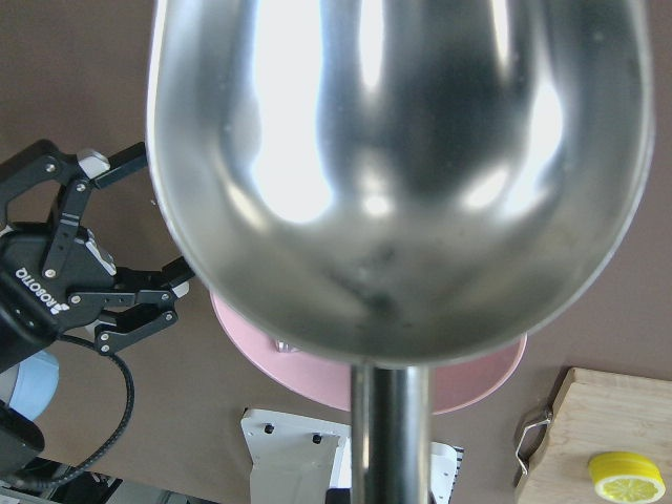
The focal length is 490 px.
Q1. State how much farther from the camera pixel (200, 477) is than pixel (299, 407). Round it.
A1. 20 cm

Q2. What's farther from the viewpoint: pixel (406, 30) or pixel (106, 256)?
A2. Pixel (106, 256)

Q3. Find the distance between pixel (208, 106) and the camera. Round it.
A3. 12 cm

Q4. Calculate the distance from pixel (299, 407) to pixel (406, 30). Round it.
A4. 51 cm

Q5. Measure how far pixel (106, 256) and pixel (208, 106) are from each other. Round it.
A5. 25 cm

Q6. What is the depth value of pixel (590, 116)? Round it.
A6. 12 cm

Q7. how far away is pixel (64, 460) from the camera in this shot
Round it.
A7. 87 cm

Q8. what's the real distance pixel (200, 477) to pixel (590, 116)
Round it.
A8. 81 cm

